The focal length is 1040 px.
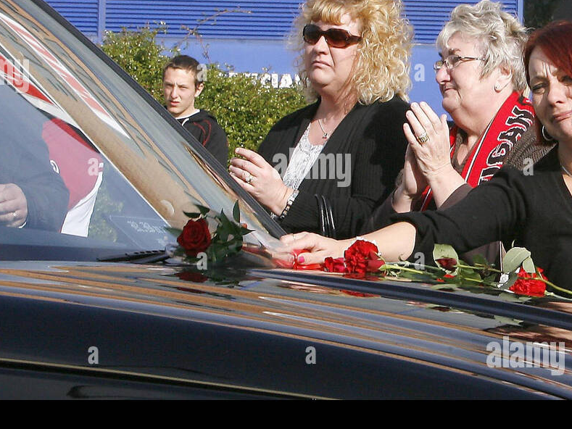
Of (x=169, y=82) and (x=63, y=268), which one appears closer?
(x=63, y=268)

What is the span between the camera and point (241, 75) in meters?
11.1

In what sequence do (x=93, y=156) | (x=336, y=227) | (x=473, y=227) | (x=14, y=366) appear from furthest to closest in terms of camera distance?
(x=336, y=227) > (x=473, y=227) > (x=93, y=156) > (x=14, y=366)

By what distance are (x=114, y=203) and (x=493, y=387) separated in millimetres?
1013

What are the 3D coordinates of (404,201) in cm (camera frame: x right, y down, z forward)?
(45, -5, 393)

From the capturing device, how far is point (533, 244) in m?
3.27

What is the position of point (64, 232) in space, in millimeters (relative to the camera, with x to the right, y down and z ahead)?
(-400, 33, 1897)

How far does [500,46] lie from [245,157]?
1.10 metres

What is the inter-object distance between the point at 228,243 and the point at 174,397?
0.88 m

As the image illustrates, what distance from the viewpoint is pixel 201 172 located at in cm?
246

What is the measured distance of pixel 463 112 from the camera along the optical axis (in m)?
4.06

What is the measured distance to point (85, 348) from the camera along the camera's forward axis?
1.30 metres

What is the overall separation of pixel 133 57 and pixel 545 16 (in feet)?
22.9

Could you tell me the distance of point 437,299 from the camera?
1.90m

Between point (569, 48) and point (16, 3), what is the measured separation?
173 centimetres

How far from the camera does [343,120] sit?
4296 millimetres

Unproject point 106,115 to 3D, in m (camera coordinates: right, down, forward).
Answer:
(-0.39, -0.22, 2.30)

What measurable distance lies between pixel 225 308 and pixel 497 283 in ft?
3.54

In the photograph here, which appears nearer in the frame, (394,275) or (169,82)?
(394,275)

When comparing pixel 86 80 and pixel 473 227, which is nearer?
pixel 86 80

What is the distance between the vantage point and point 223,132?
22.7 ft

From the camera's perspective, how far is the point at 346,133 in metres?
4.22

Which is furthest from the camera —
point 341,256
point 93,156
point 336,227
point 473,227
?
point 336,227
